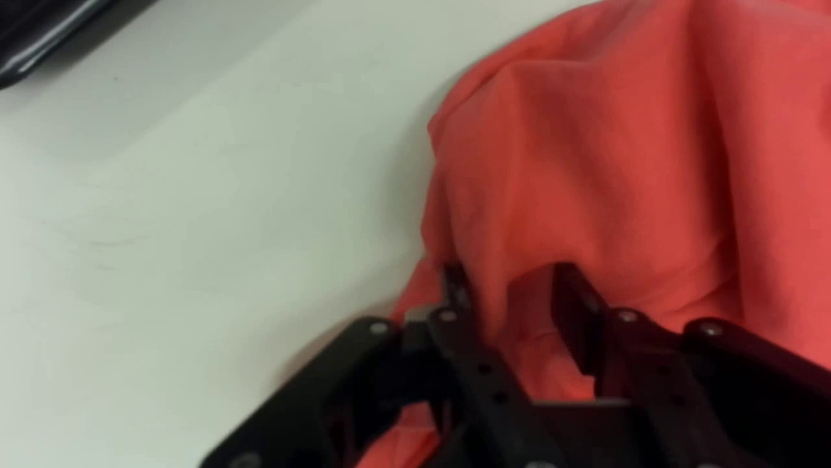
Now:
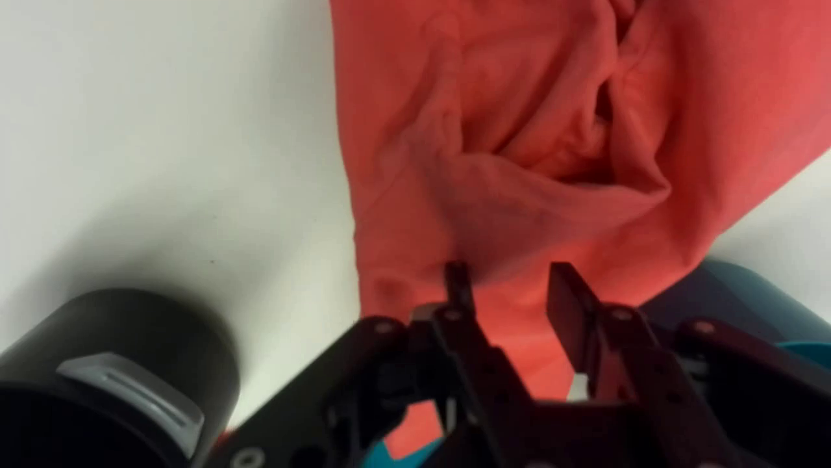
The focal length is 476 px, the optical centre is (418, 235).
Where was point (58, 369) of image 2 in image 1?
out of view
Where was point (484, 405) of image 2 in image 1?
on the gripper
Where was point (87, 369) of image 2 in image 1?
out of view
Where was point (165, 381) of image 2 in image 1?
out of view
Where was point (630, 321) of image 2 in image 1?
on the gripper
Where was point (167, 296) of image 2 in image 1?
out of view
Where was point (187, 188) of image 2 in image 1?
out of view
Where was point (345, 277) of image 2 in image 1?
out of view
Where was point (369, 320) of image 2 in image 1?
on the gripper
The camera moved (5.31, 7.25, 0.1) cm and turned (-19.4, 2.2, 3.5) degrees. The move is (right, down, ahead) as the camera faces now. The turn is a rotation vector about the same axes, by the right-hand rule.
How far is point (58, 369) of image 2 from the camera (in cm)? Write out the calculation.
Match in image 1: out of view, so can't triangulate
Depth by eye ≈ 19.0 cm
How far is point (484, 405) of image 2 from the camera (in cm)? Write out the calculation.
Match in image 1: it moves with the camera, so can't triangulate
Depth by eye ≈ 8.7 cm
